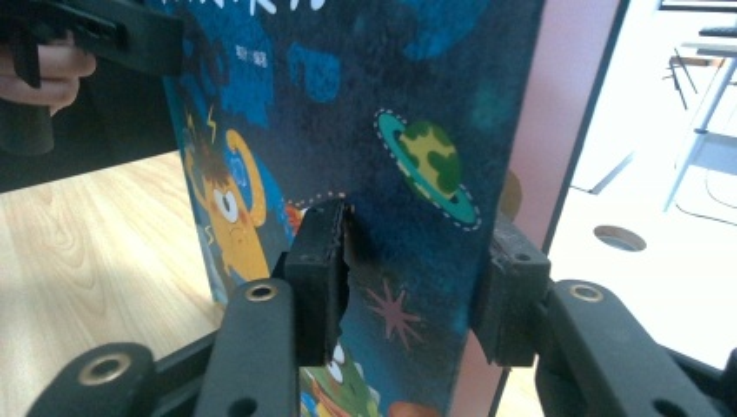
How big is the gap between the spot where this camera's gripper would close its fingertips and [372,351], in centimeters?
3.5

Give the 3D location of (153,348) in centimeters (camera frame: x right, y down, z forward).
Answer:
(-14.9, 9.7, 26.1)

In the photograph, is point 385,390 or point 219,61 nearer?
point 385,390

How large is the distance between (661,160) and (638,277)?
2198 millimetres

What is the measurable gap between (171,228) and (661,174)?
2.278m

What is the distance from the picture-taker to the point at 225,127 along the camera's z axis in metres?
0.177

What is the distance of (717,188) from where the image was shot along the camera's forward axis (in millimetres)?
1751

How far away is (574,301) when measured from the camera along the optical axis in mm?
67

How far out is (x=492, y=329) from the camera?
0.075 meters

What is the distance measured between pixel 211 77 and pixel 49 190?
1.413 feet

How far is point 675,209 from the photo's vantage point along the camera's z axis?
160.3 centimetres

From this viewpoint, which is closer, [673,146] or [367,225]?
[367,225]

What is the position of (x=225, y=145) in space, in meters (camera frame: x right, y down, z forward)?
(-0.069, -0.032, 0.184)

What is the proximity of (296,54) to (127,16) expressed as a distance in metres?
0.089

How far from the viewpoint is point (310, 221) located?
90mm

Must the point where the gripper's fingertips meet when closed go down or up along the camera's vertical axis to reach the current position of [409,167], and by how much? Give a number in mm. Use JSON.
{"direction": "up", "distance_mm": 18}

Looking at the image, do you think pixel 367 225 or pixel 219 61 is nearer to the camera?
pixel 367 225

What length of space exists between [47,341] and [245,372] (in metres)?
0.307

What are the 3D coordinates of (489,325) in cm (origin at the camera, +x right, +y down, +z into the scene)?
(2.5, 2.3, 7.6)

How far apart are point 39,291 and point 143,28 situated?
11.13 inches

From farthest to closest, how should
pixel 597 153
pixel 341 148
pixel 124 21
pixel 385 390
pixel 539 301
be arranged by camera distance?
pixel 597 153
pixel 124 21
pixel 385 390
pixel 341 148
pixel 539 301

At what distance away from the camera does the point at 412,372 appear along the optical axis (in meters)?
0.098

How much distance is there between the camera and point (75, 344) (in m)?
0.262

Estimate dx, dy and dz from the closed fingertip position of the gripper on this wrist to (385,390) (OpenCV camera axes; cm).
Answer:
(-0.3, 4.7, 0.3)

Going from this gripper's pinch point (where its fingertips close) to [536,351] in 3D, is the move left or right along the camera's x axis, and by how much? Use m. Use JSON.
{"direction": "right", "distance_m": 0.025}

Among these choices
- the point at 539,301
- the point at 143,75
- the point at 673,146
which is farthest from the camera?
the point at 673,146

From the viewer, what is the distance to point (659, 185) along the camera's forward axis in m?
1.819
